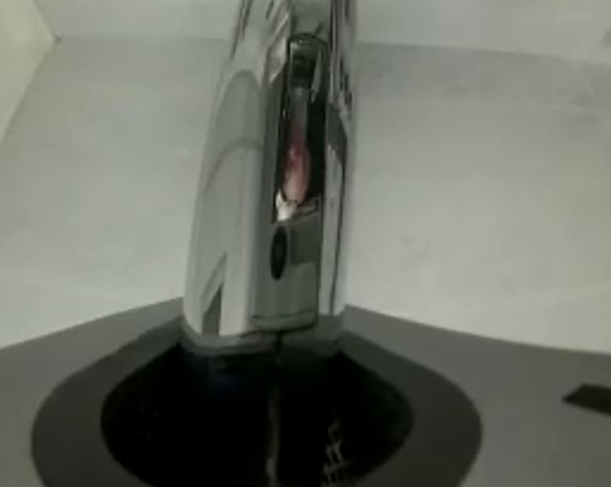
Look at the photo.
<question>Of the two, point (96, 219) and point (110, 48), which is closest to the camera?</question>
<answer>Point (96, 219)</answer>
<question>Is the separation between point (471, 43) and the camera under 80 centimetres?</question>
<answer>Yep</answer>
<question>How far is point (65, 27) from point (51, 169)?</question>
<answer>22.5 centimetres</answer>
